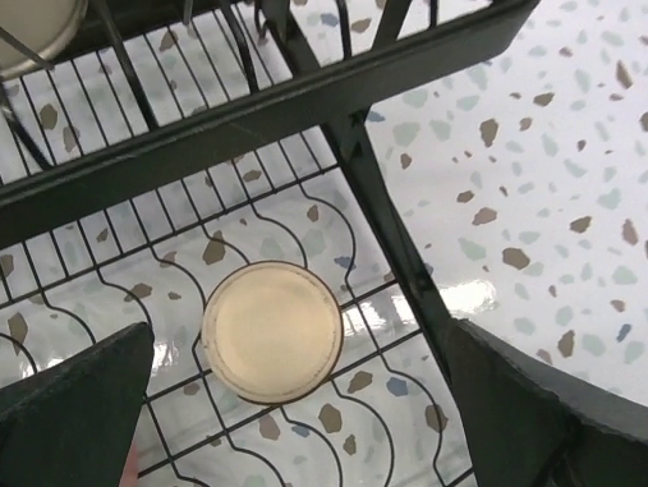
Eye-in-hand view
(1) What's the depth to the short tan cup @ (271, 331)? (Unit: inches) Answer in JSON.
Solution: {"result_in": 9.0}
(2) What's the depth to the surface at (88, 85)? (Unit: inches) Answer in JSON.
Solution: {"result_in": 14.5}
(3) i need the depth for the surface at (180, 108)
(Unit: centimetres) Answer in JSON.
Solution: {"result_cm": 37.1}
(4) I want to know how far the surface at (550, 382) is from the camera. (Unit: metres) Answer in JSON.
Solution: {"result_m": 0.094}
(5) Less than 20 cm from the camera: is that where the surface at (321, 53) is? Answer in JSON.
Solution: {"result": false}
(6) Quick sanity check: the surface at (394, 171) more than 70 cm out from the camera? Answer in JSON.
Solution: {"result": false}
